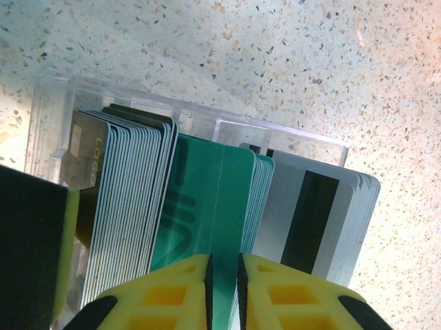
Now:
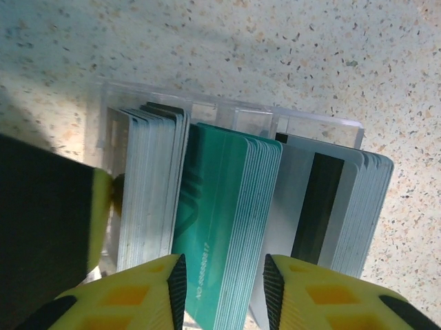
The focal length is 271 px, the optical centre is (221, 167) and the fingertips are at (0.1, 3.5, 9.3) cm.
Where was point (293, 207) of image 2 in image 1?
[280, 224]
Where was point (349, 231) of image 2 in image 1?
[342, 251]
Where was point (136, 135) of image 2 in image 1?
[115, 145]
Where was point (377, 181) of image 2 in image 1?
[367, 201]
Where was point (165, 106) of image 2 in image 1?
[141, 112]
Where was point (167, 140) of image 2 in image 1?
[151, 153]
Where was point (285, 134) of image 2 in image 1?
[271, 149]
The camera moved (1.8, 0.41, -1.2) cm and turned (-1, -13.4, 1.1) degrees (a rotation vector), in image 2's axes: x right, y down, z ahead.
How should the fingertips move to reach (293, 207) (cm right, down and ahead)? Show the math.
Same point in image 1: (280, 224)
Lens distortion: small
Corrected for the turn = (280, 224) rotated by (1, 13.4, -1.1) degrees = (352, 222)
Shift in x = 352 - 293 = 59 px
Pixels from centre = 352 - 221 = 131 px
Depth = (focal length · move right - pixels from centre · move ahead) / shift = (271 · 1.8 - 131 · (-1.2)) / 59 = (487.8 - (-157.2)) / 59 = 645 / 59 = 10.9 cm
Right of the camera = (x - centre x) · depth / focal length = (293 - 221) · 10.9 / 271 = 2.9 cm
Down from the camera = (y - centre y) · depth / focal length = (207 - 167) · 10.9 / 271 = 1.6 cm
Offset = (right, down, depth) - fingertips = (2.9, 1.6, 10.9) - (0.1, 3.5, 9.3) = (2.8, -1.9, 1.6) cm
Would the fingertips close on that exact spot? no
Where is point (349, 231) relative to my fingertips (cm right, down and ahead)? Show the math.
Same point in image 1: (342, 251)
Lens distortion: small
Corrected for the turn = (342, 251) rotated by (1, 13.4, -1.1) degrees = (430, 255)
Shift in x = 430 - 349 = 81 px
Pixels from centre = 430 - 221 = 209 px
Depth = (focal length · move right - pixels from centre · move ahead) / shift = (271 · 1.8 - 209 · (-1.2)) / 81 = (487.8 - (-250.8)) / 81 = 738.6 / 81 = 9.1 cm
Right of the camera = (x - centre x) · depth / focal length = (349 - 221) · 9.1 / 271 = 4.3 cm
Down from the camera = (y - centre y) · depth / focal length = (231 - 167) · 9.1 / 271 = 2.1 cm
Offset = (right, down, depth) - fingertips = (4.3, 2.1, 9.1) - (0.1, 3.5, 9.3) = (4.2, -1.4, -0.2) cm
Would the fingertips close on that exact spot? maybe
